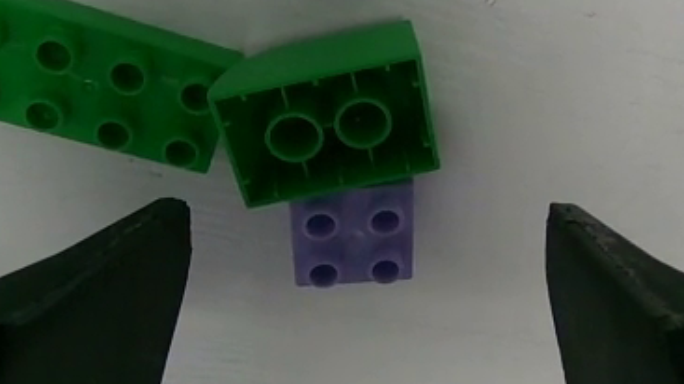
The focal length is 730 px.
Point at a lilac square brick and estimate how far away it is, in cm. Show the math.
Pixel: (353, 235)
Endpoints: (293, 237), (413, 230)
Size in the image = √((413 − 293)² + (237 − 230)²) = 120 px
True size ≈ 3.0 cm
Depth = focal length × true size / size in the image = 730 × 3.0 / 120 = 18.2 cm
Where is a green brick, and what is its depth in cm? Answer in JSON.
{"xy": [51, 64], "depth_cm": 16.5}
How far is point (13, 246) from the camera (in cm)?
20.1
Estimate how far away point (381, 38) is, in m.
0.170
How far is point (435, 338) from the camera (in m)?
0.235
